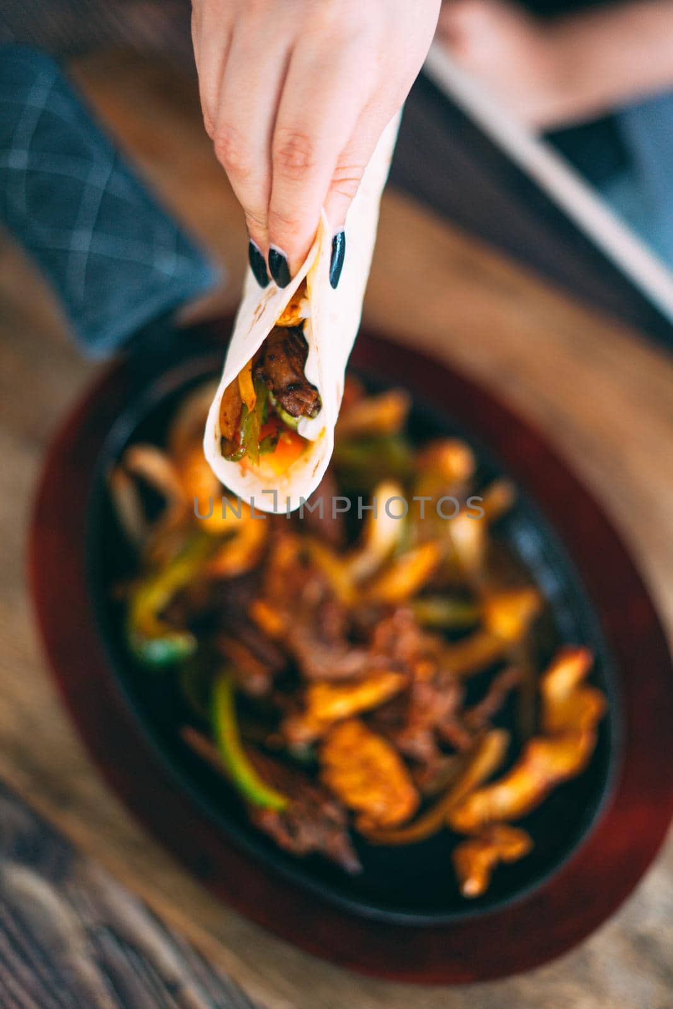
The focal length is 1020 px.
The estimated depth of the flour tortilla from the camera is 27.7cm.
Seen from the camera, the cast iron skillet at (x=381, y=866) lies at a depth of 37.8cm.
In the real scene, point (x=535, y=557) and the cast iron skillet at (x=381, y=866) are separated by 14.2cm, point to point.
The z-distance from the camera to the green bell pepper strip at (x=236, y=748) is 36.7cm.
